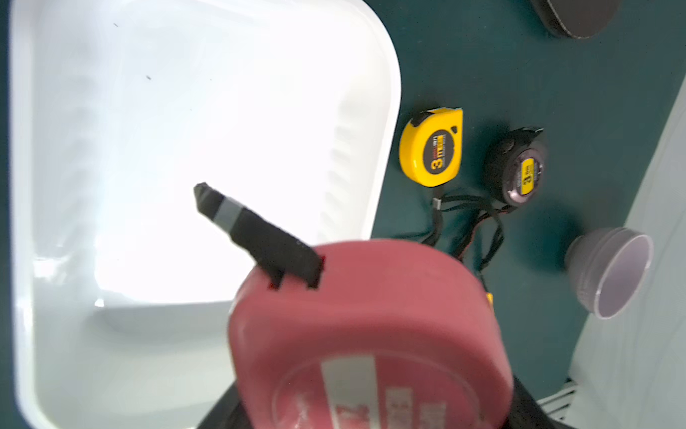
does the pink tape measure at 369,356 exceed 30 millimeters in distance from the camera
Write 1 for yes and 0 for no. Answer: 1
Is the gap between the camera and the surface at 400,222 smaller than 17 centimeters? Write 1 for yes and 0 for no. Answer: 0
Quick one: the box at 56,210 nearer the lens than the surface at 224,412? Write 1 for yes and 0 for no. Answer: 0
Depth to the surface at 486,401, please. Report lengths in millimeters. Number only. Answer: 66
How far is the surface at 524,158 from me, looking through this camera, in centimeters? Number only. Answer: 29
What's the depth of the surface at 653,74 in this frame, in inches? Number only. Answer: 15
